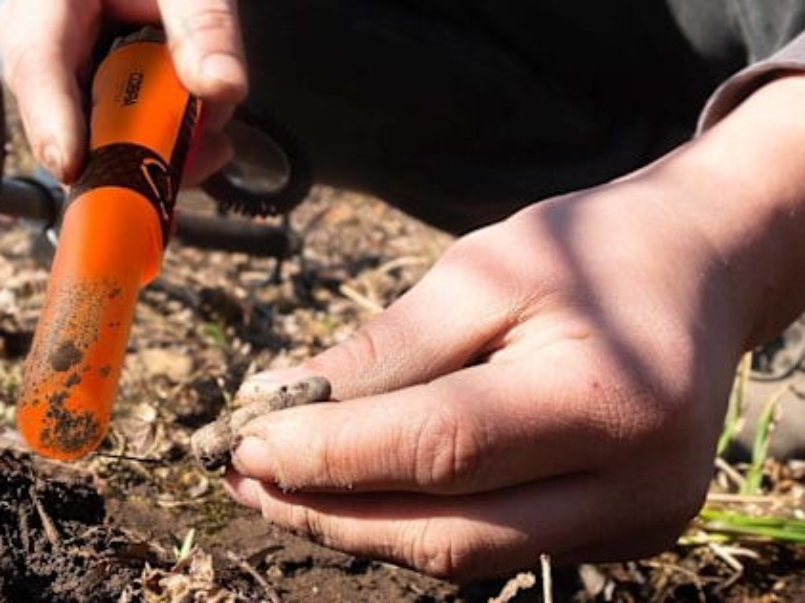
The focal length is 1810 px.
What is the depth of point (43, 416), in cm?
66.0
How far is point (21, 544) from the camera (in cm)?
63.9
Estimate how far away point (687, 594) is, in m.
0.825
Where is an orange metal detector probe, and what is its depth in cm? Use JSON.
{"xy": [106, 245], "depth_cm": 67.5}
